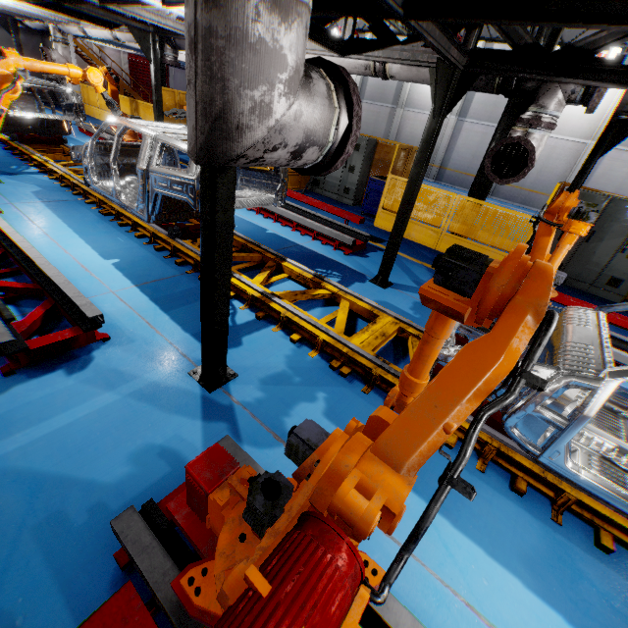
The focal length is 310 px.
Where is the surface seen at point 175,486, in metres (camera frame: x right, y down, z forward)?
(-1.04, 1.29, 2.36)

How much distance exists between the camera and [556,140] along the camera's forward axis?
18.4m

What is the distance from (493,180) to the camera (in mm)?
4383

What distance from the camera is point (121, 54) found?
91.1ft

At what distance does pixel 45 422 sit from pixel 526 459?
13.8 ft

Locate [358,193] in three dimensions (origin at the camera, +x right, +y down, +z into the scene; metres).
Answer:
(1.61, -4.34, 11.33)

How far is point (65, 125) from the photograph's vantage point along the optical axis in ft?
32.1

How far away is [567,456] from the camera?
2.48 meters

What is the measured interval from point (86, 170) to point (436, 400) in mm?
7610

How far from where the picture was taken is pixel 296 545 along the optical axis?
113 cm

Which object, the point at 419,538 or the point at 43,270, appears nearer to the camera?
the point at 419,538

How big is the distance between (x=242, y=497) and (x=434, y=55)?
5859mm

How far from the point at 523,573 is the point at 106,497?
3.06 meters

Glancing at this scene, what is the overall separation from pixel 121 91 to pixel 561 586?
3712 centimetres

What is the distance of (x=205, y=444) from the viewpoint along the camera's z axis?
8.80ft

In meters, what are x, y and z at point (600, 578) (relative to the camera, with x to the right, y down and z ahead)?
(2.16, 2.00, 2.38)

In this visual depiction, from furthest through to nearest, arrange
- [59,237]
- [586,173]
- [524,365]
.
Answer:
[586,173]
[59,237]
[524,365]

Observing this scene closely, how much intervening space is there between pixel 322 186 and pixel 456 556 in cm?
1159

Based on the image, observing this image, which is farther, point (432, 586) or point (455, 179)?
point (455, 179)

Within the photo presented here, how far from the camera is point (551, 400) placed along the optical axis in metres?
2.42

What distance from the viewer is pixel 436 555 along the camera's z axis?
2293 mm

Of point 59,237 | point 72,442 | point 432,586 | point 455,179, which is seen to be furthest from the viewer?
point 455,179

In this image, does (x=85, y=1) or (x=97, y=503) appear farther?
(x=85, y=1)
